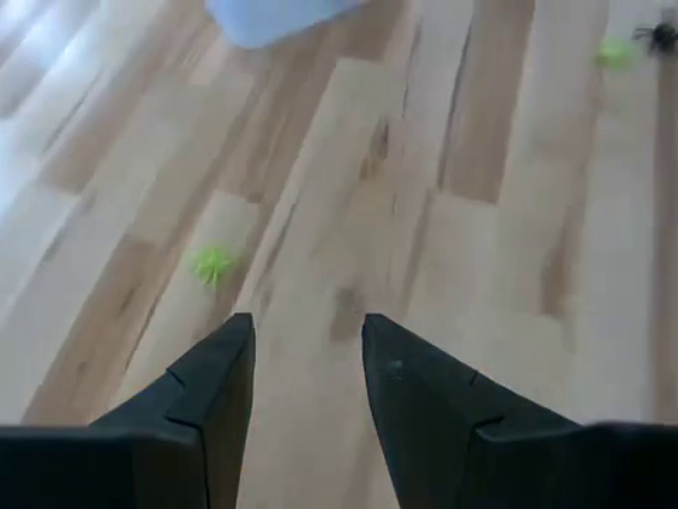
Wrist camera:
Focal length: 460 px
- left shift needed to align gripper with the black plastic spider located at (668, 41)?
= no
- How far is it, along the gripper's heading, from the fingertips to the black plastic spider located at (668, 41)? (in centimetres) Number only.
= 27.1
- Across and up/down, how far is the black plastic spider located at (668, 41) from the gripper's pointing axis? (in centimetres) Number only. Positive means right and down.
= (28.0, -9.1)
